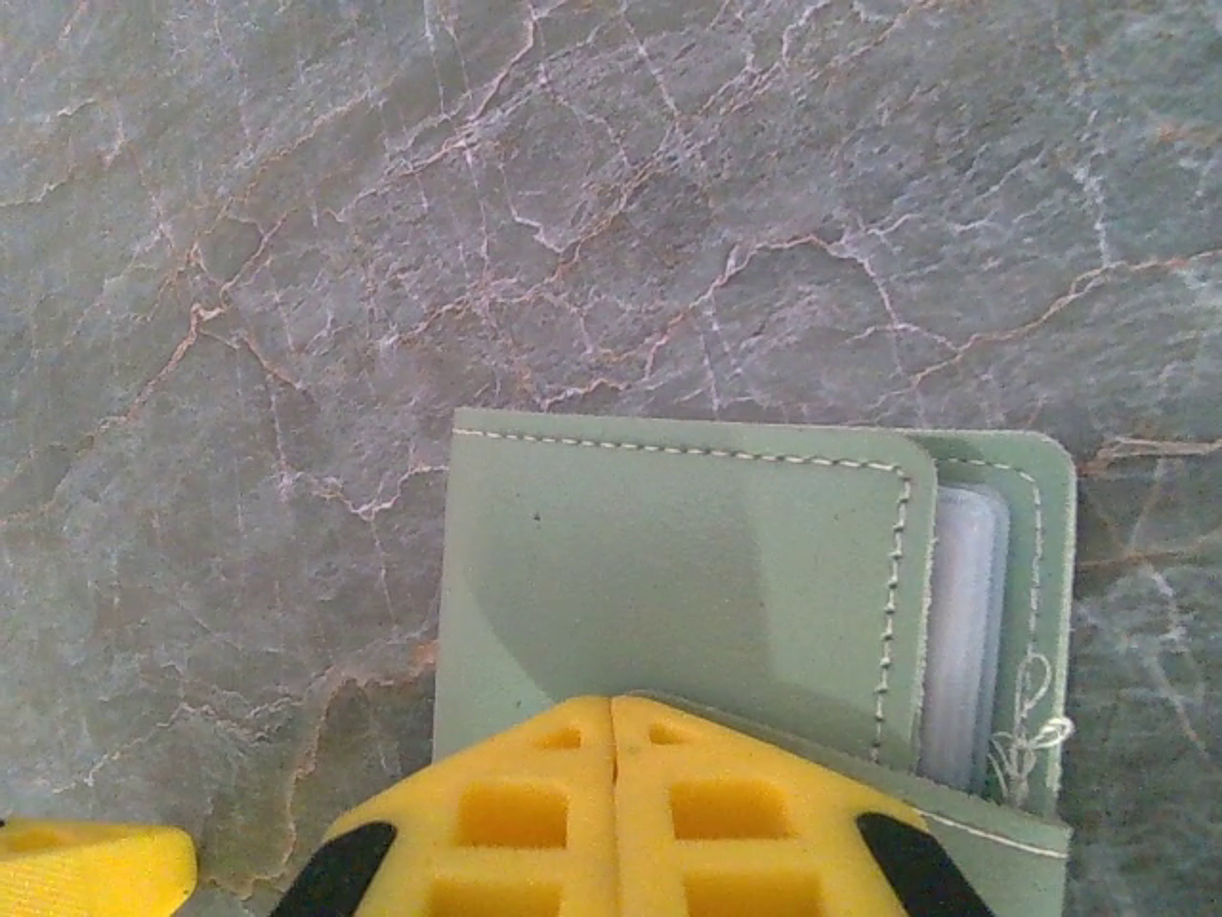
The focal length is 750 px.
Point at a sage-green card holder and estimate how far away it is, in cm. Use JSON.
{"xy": [732, 568], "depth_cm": 8.1}
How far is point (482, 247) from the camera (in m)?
0.108
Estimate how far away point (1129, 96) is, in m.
0.070
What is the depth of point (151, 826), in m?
0.142
